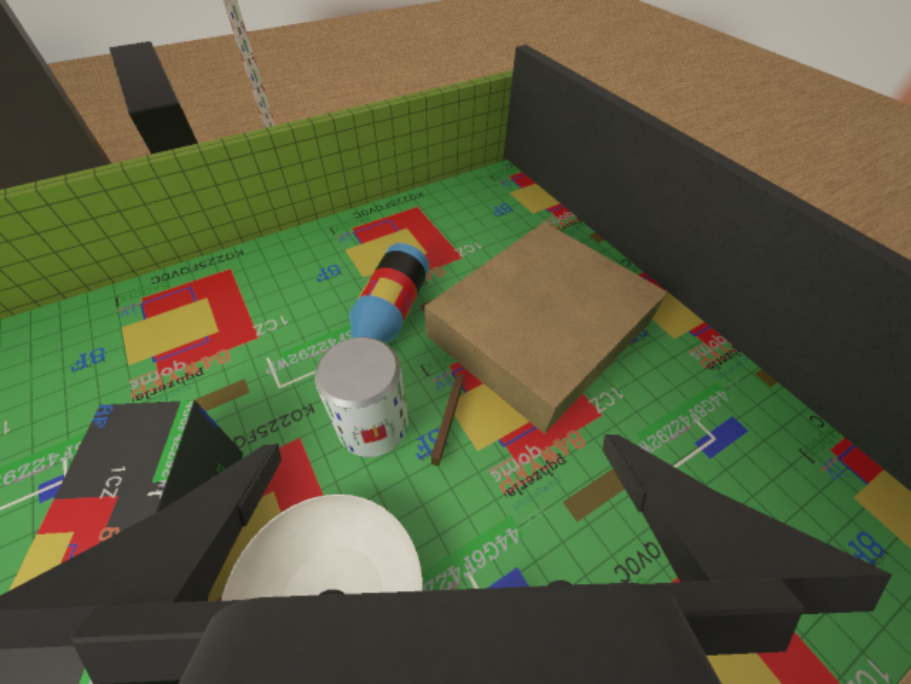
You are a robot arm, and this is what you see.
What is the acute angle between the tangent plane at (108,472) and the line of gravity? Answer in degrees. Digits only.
90
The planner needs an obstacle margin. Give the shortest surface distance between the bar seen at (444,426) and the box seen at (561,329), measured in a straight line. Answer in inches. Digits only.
0.7
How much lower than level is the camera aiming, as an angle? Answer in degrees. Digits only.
53
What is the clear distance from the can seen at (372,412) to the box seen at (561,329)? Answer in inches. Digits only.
3.4
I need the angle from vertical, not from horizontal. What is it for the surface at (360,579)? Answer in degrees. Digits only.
90
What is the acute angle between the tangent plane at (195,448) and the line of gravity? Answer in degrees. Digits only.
0
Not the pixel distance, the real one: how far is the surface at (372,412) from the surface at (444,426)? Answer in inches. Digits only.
3.9
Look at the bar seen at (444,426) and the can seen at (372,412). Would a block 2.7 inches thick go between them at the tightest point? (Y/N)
N
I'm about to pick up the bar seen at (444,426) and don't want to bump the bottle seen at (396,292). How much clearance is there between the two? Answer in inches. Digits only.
3.4
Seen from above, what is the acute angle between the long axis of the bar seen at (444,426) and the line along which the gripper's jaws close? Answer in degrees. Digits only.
73
